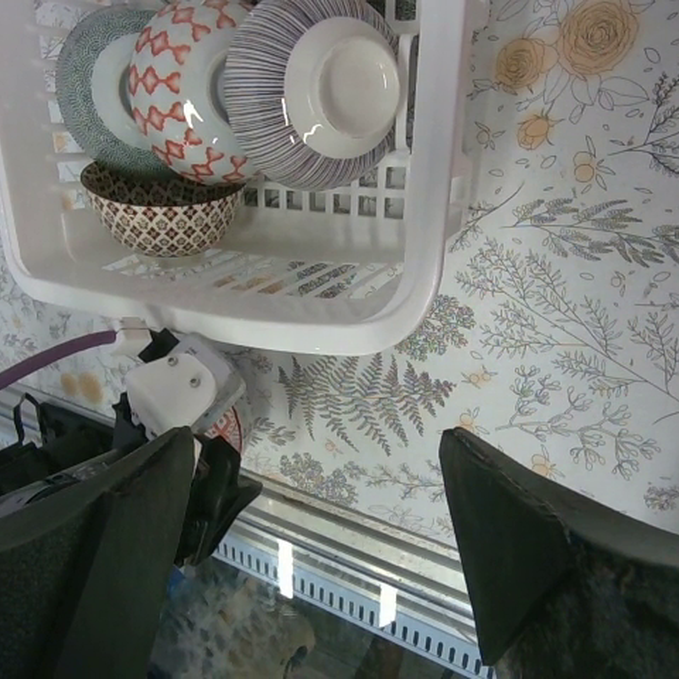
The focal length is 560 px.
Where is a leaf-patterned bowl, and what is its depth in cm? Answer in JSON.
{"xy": [170, 218], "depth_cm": 35.6}
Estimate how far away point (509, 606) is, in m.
0.095
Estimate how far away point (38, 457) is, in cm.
58.1
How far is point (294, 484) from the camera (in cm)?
52.4
